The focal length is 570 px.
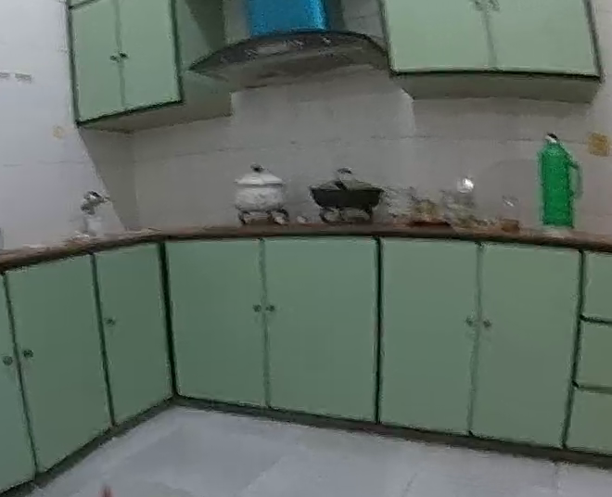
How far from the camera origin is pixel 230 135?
2.78 metres

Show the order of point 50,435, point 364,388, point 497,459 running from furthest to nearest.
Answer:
1. point 364,388
2. point 497,459
3. point 50,435

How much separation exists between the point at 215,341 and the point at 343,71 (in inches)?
53.17

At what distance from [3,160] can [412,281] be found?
67.36 inches

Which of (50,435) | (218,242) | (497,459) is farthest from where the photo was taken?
(218,242)

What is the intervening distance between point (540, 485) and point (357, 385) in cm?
77.5

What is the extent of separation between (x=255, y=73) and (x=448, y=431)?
5.434 feet

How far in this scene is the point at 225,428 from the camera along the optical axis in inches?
83.98

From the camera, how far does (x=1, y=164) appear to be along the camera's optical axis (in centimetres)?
217.0

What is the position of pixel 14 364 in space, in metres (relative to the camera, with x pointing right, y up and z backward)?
(-0.888, -0.332, -1.555)

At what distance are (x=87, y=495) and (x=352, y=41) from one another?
1841mm

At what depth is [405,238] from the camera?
196.4cm

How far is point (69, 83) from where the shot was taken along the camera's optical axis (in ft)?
8.40

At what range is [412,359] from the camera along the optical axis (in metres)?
1.99

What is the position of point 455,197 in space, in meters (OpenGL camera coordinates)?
(0.533, 0.197, -1.987)

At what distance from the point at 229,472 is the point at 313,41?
1601mm

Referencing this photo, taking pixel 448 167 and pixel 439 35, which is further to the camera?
pixel 448 167

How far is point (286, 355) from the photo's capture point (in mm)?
2185

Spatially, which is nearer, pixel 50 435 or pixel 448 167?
pixel 50 435

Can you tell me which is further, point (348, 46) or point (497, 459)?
point (348, 46)

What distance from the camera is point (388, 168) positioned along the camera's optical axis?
8.230 ft

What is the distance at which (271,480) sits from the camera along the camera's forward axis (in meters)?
1.69

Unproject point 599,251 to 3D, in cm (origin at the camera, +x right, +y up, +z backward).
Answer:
(96.7, 4.9, -170.5)
